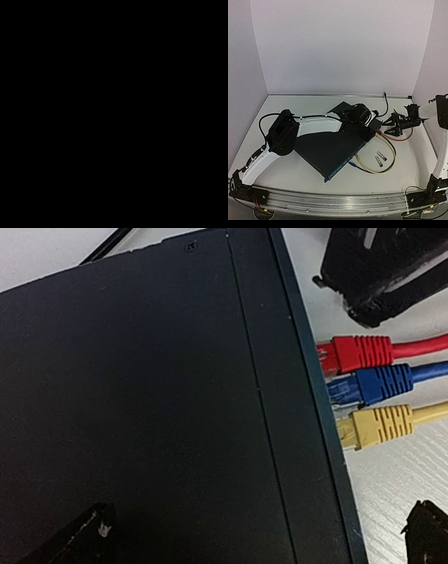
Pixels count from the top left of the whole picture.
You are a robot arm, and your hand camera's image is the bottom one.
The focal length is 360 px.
(1) Tell me the along-axis distance from the gripper's tips to the yellow plug @ (384, 424). (in m) Roughly is fine. Reply in plain English.
Solution: Counting only the direction the gripper points, the yellow plug @ (384, 424) is ahead of the jaw tips by 0.03 metres.
(2) The blue plug @ (379, 380) sits on which side of the fingers, left or right? Reply in plain English.
Solution: Relative to my fingers, the blue plug @ (379, 380) is on my right.
(3) how far to strafe and how far to raise or lower to aim at the yellow plug @ (384, 424)
(in m) Roughly is fine. Reply in plain English.
Solution: To center the yellow plug @ (384, 424) on the tool axis, the gripper moves 0.04 metres to the right and 0.01 metres up.
(4) Need the vertical delta between the gripper's pointing axis and the red plug @ (358, 351) in gripper coordinates. (in m) Roughly is fine. Reply in plain English.
Solution: In the wrist camera image, the vertical offset of the red plug @ (358, 351) from the gripper's pointing line is 0.03 metres up.
(5) Do we move right or left to line up with the red plug @ (358, 351)? Reply in plain English.
Solution: From the hand's current position, the red plug @ (358, 351) is to the right.
(6) How far in front of the end effector tip, along its axis, is the red plug @ (358, 351)? (in m) Roughly is fine. Reply in plain English.
Solution: The remaining forward travel before the fingers are even with the red plug @ (358, 351) is 0.05 metres.
(7) By how much should the gripper move forward to bring its tips level with the blue plug @ (379, 380)? (in m) Roughly is fine. Reply in plain English.
Solution: For the fingertips to be even with the blue plug @ (379, 380), the arm must advance 0.04 metres.
(8) wrist camera vertical offset from the gripper's centerline to the blue plug @ (379, 380)
(in m) Roughly is fine. Reply in plain English.
Solution: In the tool frame, the up-or-down offset from the tool line to the blue plug @ (379, 380) is 0.02 metres up.
